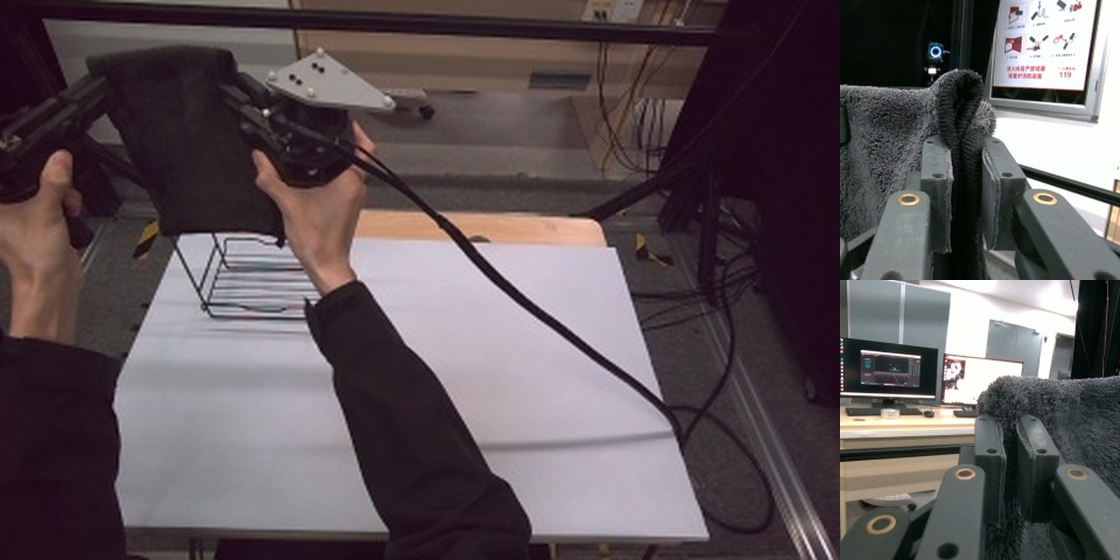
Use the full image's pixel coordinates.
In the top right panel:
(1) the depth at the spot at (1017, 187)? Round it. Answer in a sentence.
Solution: From the lens, the spot at (1017, 187) is about 8 cm away.
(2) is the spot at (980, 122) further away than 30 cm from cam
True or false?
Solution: False
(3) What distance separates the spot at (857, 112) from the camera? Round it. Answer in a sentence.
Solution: The spot at (857, 112) has a depth from the camera of 17 cm.
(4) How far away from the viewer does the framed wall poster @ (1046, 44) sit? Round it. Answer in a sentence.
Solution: The camera sees the framed wall poster @ (1046, 44) at a depth of 135 cm.
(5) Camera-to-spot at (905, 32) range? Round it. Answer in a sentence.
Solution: The spot at (905, 32) appears at a camera distance of 121 cm.
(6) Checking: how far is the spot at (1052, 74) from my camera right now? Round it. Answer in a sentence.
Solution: From the look of it, the spot at (1052, 74) is 136 cm from the camera.
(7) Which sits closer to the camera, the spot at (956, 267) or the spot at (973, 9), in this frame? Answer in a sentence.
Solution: Between the spot at (956, 267) and the spot at (973, 9), the one that comes first in depth is the spot at (956, 267).
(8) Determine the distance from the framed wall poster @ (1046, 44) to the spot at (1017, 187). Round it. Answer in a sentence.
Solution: The real-world distance between the framed wall poster @ (1046, 44) and the spot at (1017, 187) is approximately 139 cm.
